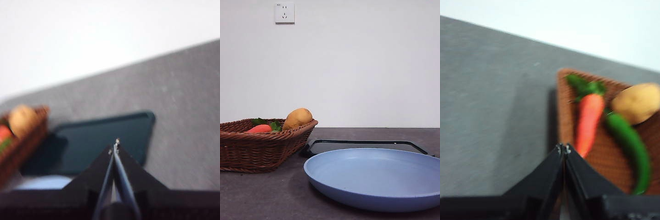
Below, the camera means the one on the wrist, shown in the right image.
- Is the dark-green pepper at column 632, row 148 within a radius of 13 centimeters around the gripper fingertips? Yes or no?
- No.
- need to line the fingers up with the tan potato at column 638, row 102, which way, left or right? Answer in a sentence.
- That's right.
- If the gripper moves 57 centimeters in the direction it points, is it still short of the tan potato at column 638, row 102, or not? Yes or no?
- No.
